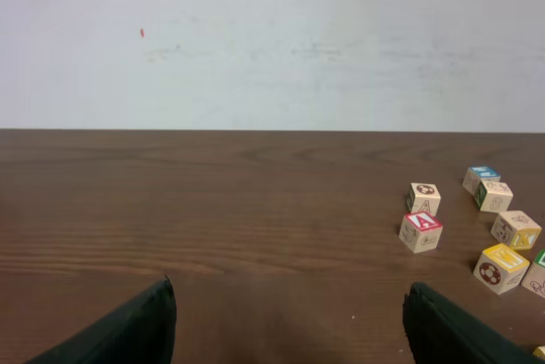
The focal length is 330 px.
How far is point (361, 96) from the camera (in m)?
0.571
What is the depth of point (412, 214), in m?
0.349
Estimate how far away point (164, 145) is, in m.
0.546
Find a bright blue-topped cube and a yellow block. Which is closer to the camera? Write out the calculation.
Bright blue-topped cube: pixel (480, 179), depth ≈ 41.5 cm
Yellow block: pixel (501, 267), depth ≈ 29.2 cm
Depths: 29.2 < 41.5
Closer: yellow block
